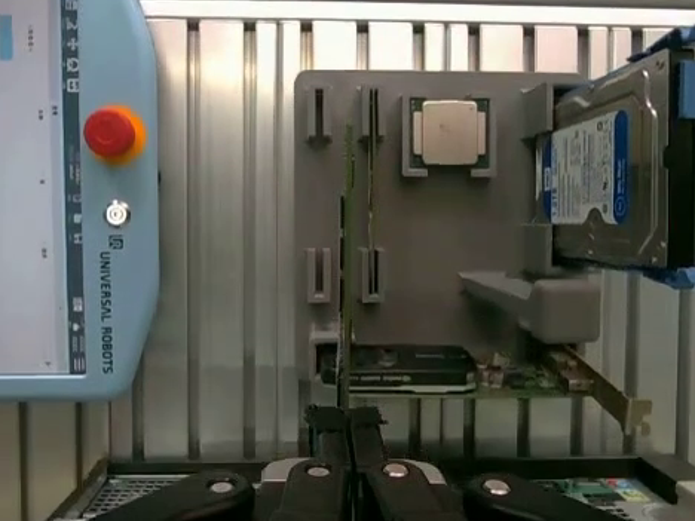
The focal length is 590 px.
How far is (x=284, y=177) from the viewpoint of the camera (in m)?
0.411

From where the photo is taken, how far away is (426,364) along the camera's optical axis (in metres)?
0.357

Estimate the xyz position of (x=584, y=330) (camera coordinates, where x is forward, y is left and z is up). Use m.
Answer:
(0.283, -0.112, -0.033)

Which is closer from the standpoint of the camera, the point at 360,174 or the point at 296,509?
the point at 296,509

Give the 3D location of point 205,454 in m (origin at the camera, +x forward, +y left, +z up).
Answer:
(0.416, 0.101, -0.139)

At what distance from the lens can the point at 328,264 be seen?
0.393m

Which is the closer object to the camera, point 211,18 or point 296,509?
point 296,509

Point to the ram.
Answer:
(351, 253)

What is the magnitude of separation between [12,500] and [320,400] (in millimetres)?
231

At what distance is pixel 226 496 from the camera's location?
3.77 inches

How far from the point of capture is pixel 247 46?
1.339ft

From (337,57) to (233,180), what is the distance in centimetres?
11.4

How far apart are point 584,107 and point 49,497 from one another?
17.39 inches

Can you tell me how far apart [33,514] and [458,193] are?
37.9cm

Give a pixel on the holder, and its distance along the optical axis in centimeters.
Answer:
(441,253), 41.6 centimeters

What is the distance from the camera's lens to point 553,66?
1.385 feet

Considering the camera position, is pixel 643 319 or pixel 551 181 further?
pixel 643 319

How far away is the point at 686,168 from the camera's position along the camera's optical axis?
0.893 feet

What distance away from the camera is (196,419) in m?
0.416
